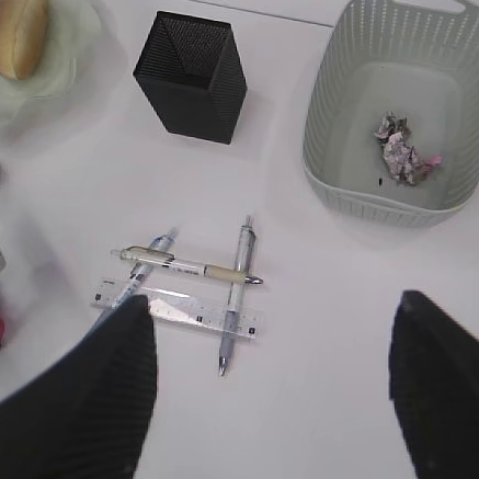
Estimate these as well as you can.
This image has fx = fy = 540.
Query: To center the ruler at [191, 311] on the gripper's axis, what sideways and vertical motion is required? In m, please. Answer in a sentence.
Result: To center the ruler at [191, 311] on the tool axis, the gripper moves 0.07 m left and 0.23 m down.
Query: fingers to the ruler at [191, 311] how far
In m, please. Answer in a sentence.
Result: From the end effector fingertips to the ruler at [191, 311] it is 0.40 m.
